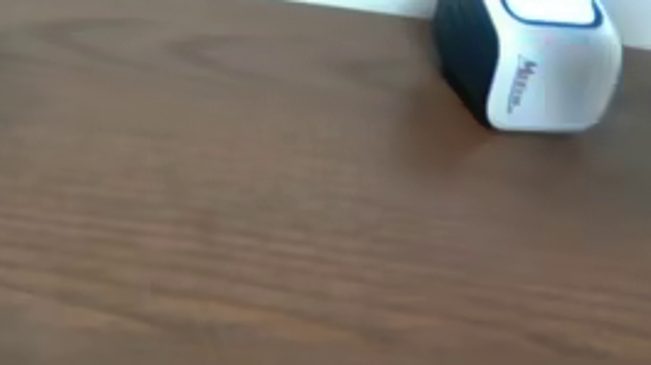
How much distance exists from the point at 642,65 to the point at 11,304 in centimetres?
55.6

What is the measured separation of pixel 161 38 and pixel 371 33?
0.17 metres

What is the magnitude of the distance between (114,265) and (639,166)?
1.166 feet

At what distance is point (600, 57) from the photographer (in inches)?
19.93

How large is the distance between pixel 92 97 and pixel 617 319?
301 millimetres

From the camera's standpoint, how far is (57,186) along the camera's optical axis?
378 mm

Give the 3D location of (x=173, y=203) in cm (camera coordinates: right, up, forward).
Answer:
(-7.6, -1.1, 39.0)

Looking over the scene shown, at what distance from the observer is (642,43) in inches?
28.11

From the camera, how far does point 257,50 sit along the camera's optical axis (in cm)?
54.8

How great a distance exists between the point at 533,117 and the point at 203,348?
0.29 meters

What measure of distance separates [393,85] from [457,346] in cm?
23.7

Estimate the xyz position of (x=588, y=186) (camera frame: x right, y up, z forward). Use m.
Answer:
(0.156, -0.004, 0.504)

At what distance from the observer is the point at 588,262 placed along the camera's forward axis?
0.44m

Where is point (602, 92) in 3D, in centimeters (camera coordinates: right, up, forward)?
(16.8, 5.4, 52.0)

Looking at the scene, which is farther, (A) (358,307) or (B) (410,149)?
(B) (410,149)

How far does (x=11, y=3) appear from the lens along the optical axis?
1.699 feet

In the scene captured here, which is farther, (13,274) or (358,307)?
(358,307)

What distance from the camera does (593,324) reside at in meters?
0.40

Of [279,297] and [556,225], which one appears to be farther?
[556,225]

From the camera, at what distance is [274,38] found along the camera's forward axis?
56.8cm

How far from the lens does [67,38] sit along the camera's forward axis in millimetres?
498

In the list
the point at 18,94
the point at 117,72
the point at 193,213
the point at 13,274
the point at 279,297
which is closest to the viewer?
the point at 13,274

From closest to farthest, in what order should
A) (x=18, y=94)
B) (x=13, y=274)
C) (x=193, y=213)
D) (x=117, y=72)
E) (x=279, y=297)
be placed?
1. (x=13, y=274)
2. (x=279, y=297)
3. (x=193, y=213)
4. (x=18, y=94)
5. (x=117, y=72)
